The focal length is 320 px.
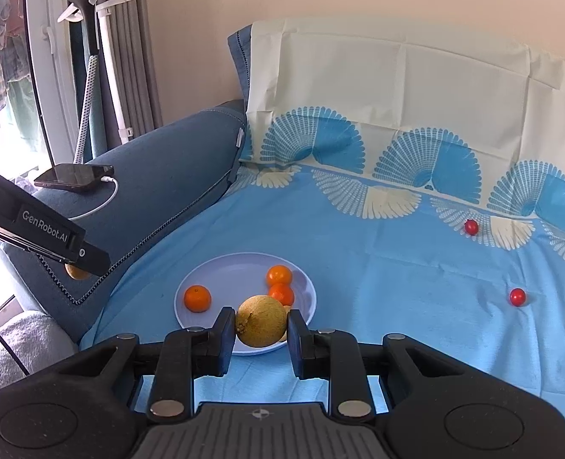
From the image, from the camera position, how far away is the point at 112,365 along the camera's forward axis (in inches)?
2.73

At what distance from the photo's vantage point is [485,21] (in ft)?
1.76

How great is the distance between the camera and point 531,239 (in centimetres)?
53.9

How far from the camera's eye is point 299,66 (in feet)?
2.29

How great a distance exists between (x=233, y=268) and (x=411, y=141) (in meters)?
0.50

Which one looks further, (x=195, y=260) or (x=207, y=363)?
(x=195, y=260)

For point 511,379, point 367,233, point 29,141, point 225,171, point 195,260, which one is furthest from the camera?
point 29,141

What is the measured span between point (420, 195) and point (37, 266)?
0.75 m

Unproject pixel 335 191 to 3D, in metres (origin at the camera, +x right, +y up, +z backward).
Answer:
(0.116, 0.083, -0.691)

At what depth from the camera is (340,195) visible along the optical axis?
68.1 centimetres

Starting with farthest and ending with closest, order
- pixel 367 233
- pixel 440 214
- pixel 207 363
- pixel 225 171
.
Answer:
1. pixel 225 171
2. pixel 440 214
3. pixel 367 233
4. pixel 207 363

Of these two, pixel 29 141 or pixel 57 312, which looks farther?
pixel 29 141

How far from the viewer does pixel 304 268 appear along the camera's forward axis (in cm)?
51.2

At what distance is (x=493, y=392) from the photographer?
54 mm

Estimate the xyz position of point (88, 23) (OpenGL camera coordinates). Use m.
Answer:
(-0.523, 0.583, -0.621)

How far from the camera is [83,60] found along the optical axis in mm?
749

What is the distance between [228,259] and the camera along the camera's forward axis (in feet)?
1.62

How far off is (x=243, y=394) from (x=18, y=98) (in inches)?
89.84

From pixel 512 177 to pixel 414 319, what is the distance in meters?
0.48

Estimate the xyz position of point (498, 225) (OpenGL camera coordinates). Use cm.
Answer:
(47.1, 1.3, -57.7)

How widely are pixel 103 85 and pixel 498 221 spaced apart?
1116 mm

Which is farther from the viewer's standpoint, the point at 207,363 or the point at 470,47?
the point at 470,47

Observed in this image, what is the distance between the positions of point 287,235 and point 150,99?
0.84 meters
